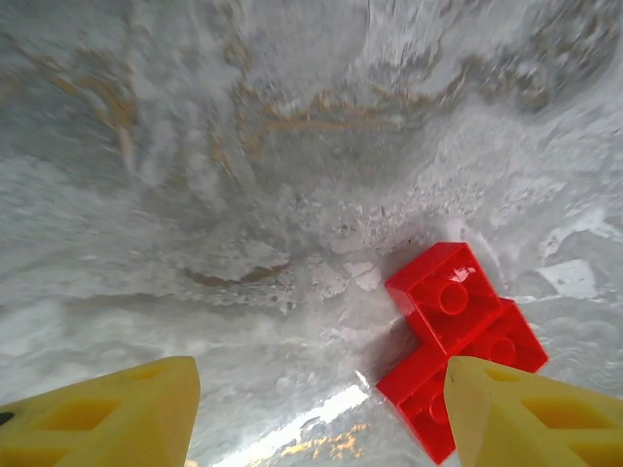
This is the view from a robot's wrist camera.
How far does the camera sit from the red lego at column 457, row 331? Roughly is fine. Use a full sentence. The distance between the lens and the red lego at column 457, row 331 is 0.15 metres.
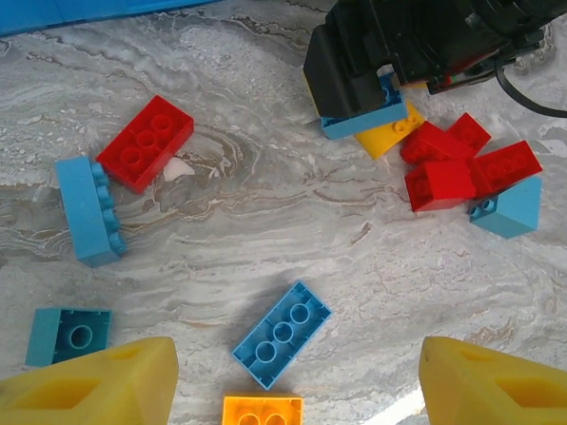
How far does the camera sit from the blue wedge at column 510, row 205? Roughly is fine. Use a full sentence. The distance between the lens and the blue wedge at column 510, row 205 is 0.29 metres.
